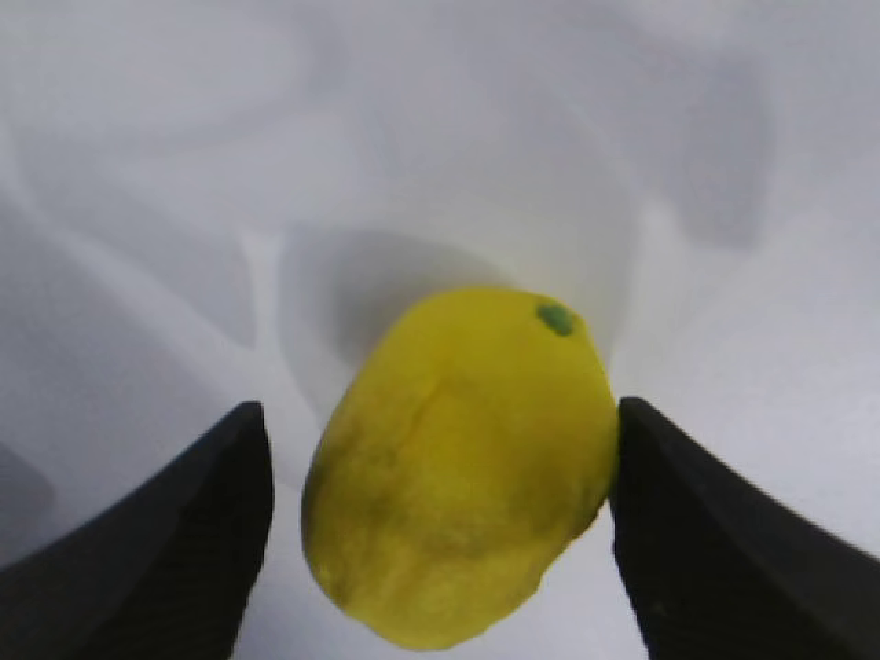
<question>Give me the fingertip distance to the lemon @ <465, 459>.</question>
<answer>The gap is 2.6cm.</answer>
